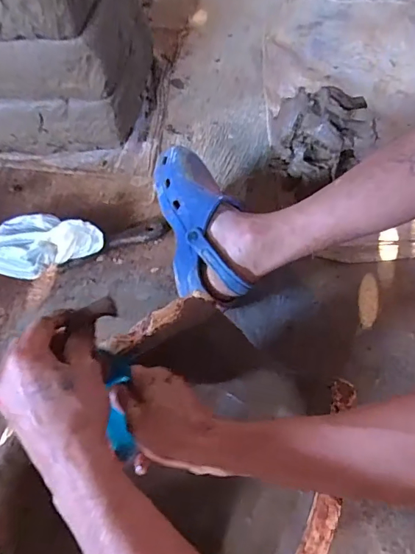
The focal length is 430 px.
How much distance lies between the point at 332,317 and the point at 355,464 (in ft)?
1.018

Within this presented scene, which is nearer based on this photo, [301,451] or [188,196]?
[301,451]

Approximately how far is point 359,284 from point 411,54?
0.573m

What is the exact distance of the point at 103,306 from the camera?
425 millimetres

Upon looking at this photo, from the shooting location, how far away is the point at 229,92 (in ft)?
2.906

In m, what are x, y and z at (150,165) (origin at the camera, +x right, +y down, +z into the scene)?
(-0.089, -0.193, 0.783)

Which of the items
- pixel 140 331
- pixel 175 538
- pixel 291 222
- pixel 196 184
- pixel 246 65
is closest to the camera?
pixel 175 538

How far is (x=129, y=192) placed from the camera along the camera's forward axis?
0.759 metres

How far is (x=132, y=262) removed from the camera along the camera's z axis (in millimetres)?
692

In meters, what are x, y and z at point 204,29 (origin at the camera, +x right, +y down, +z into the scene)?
(0.006, -0.538, 0.963)

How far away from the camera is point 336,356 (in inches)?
23.30

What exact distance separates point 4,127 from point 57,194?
0.435 ft

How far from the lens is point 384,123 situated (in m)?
0.792

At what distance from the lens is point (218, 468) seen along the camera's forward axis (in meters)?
0.382

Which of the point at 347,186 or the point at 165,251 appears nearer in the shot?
the point at 347,186

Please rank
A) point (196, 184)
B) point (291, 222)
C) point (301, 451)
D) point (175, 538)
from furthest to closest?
point (196, 184) → point (291, 222) → point (301, 451) → point (175, 538)

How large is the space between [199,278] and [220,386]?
0.471 ft

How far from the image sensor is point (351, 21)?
0.938m

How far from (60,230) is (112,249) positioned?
8.0 cm

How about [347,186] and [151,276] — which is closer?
[347,186]

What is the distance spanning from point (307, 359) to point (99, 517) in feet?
1.236

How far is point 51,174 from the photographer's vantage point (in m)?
0.802

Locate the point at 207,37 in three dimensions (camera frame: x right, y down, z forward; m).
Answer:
(0.011, -0.512, 0.950)
